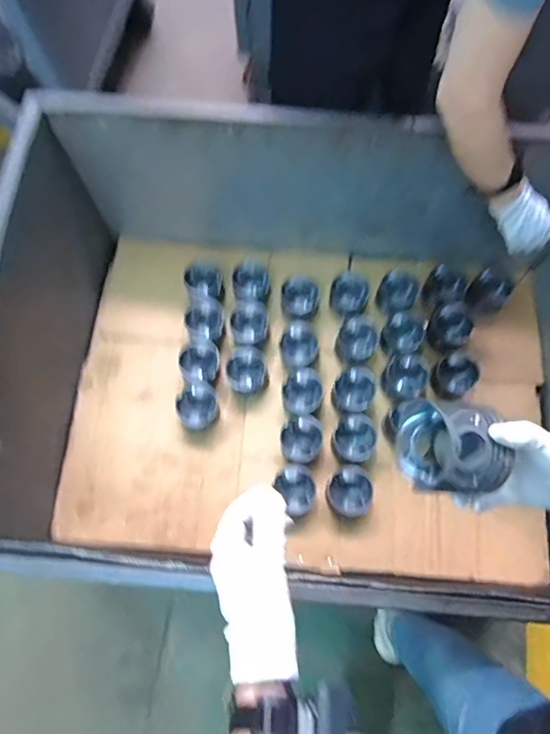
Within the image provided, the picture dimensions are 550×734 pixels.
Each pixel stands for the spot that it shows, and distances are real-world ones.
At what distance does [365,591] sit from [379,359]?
55.3 centimetres

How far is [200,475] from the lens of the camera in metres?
1.009

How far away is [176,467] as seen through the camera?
101.1 centimetres

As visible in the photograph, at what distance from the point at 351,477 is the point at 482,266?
0.601m

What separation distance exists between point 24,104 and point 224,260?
18.25 inches

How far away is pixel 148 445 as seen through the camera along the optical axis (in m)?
1.028

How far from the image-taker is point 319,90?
1.021m

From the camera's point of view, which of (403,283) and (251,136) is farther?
(403,283)

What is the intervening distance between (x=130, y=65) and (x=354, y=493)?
1715mm

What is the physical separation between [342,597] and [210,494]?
47.5 centimetres

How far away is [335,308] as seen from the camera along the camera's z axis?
1.055 metres

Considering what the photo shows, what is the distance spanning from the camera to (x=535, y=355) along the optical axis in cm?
105.4

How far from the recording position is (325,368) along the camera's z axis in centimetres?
105.1

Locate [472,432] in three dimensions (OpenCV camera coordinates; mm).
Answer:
(179, 59, 423)

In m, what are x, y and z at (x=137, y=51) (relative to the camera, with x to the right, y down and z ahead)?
(-0.496, -1.137, 1.742)

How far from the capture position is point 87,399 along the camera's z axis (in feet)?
3.428

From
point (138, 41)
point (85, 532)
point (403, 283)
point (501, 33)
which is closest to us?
point (501, 33)

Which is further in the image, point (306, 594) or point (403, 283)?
point (403, 283)

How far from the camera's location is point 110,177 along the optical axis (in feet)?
3.223

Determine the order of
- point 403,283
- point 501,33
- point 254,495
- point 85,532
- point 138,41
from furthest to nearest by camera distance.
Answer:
1. point 138,41
2. point 403,283
3. point 85,532
4. point 501,33
5. point 254,495

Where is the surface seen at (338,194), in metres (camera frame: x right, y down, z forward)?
(0.137, -0.371, 1.026)

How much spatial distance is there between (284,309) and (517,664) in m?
1.015

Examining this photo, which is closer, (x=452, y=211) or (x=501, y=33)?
(x=501, y=33)
